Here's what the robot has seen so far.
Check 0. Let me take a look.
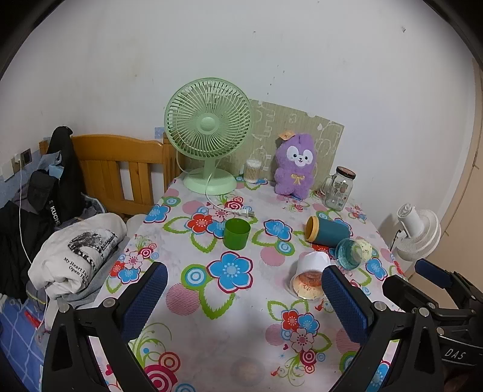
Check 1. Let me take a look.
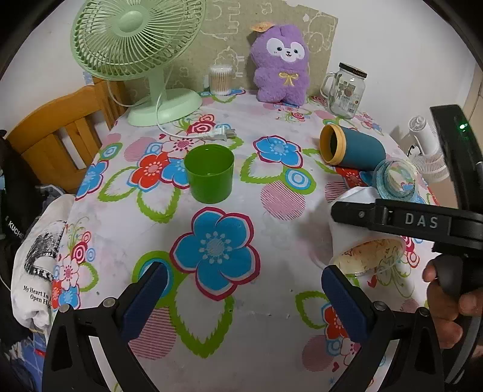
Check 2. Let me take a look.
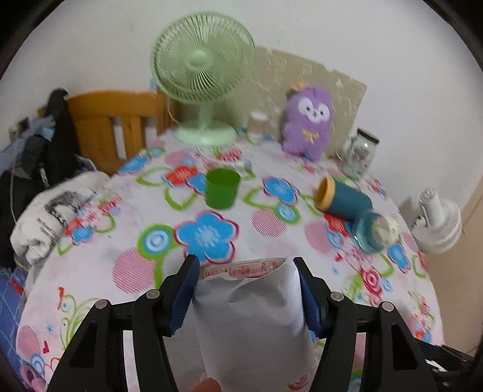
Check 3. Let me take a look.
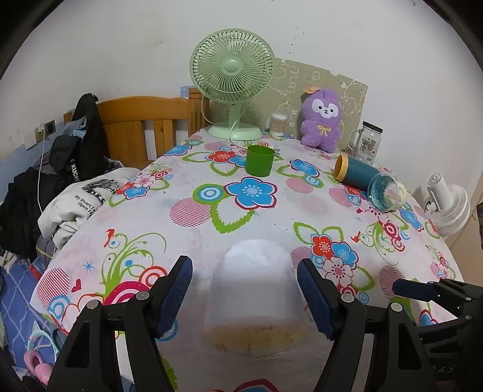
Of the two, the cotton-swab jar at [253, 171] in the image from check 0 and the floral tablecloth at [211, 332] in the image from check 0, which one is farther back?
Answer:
Probably the cotton-swab jar.
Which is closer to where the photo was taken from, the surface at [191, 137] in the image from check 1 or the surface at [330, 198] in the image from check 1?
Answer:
the surface at [330, 198] in the image from check 1
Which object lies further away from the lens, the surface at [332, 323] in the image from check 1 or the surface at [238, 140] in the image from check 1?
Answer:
Looks like the surface at [238, 140] in the image from check 1.
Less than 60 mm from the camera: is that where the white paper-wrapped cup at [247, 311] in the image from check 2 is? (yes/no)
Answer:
No.
